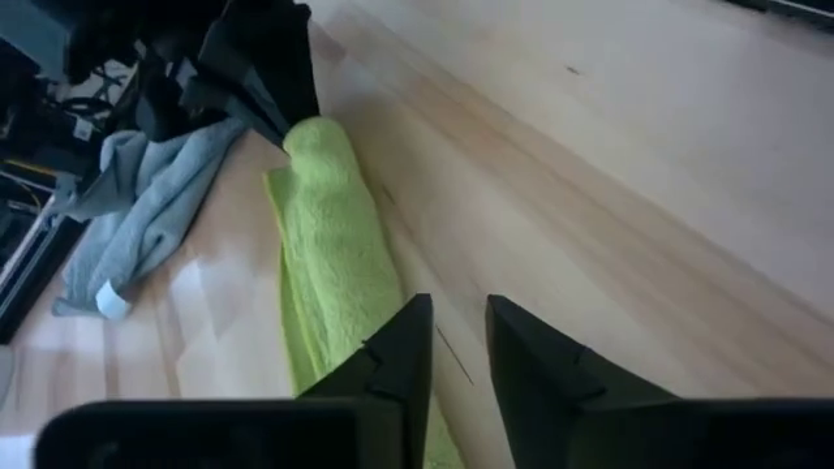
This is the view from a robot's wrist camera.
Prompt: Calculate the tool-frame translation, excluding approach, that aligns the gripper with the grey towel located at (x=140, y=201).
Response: left by 22.5 cm, down by 2.7 cm

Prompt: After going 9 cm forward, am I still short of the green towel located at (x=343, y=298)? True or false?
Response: false

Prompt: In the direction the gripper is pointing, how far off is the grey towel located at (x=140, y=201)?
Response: approx. 21.2 cm

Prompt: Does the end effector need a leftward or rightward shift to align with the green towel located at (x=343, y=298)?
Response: left

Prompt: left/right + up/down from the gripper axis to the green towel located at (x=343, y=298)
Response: left by 4.3 cm, down by 2.8 cm

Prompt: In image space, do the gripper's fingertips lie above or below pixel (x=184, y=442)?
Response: above

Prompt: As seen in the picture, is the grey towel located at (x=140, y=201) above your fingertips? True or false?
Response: true

